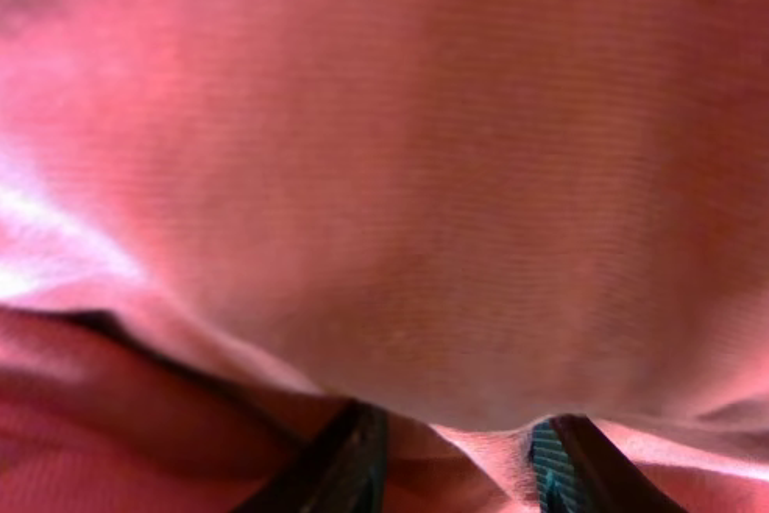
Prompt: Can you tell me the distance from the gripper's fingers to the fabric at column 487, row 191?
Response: Approximately 49 mm

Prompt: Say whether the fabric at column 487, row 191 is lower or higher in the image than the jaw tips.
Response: Higher

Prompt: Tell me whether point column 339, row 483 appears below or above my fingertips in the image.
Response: Below

